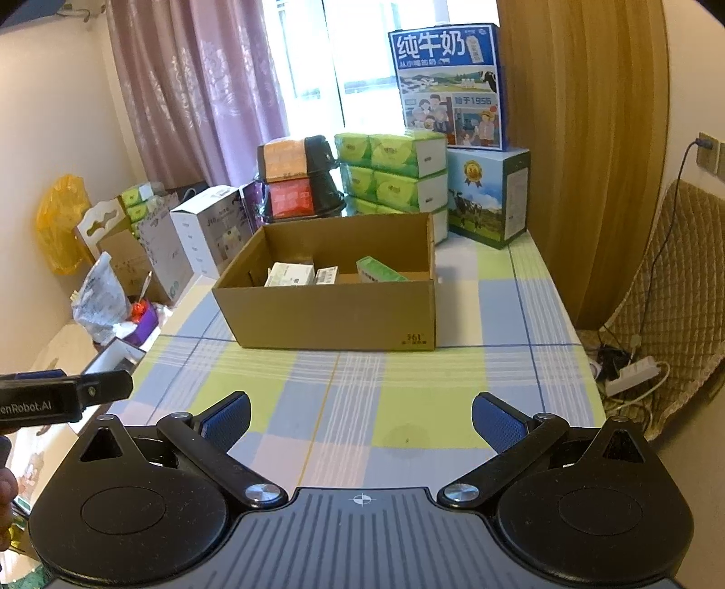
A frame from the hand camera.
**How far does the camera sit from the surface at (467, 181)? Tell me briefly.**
The distance from the camera to the surface at (467, 181) is 0.655 metres.

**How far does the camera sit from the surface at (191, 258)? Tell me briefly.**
The distance from the camera to the surface at (191, 258) is 0.776 metres.

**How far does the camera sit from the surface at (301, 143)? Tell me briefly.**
The distance from the camera to the surface at (301, 143) is 0.670 metres.

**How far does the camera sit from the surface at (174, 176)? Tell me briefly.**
The distance from the camera to the surface at (174, 176) is 1.708 metres.

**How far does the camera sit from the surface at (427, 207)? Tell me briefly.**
The distance from the camera to the surface at (427, 207) is 0.660 metres.

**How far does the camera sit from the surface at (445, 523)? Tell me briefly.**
The distance from the camera to the surface at (445, 523) is 0.049 metres.

